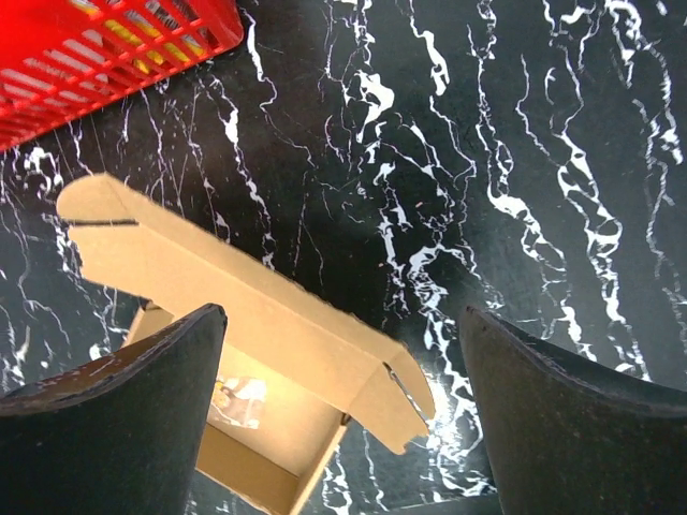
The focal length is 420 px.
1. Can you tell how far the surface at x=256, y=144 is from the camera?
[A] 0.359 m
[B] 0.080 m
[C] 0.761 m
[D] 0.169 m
A
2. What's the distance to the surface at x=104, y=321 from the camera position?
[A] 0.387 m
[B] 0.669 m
A
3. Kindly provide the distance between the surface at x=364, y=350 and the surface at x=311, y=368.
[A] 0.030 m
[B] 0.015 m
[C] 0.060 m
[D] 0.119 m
C
